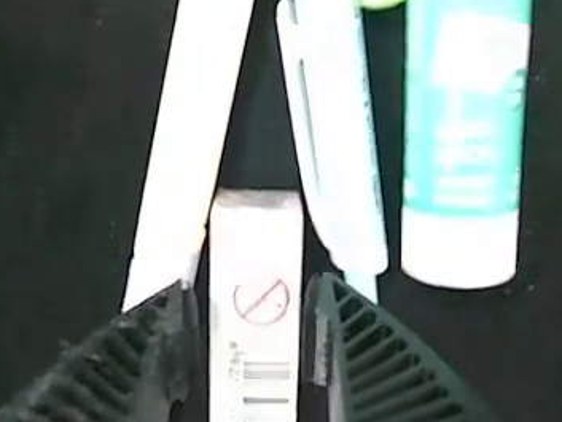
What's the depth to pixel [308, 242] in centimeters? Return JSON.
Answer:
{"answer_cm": 14.1}
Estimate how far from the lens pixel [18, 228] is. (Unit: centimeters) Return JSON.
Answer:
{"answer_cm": 13.9}
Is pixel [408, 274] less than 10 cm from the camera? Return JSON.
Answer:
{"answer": false}
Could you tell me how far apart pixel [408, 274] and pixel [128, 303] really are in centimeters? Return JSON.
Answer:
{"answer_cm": 5.5}
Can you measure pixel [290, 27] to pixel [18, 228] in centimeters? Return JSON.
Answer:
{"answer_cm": 6.5}
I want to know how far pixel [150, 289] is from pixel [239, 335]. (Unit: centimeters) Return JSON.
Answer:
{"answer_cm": 2.0}
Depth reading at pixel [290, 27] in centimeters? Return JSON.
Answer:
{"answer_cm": 12.7}
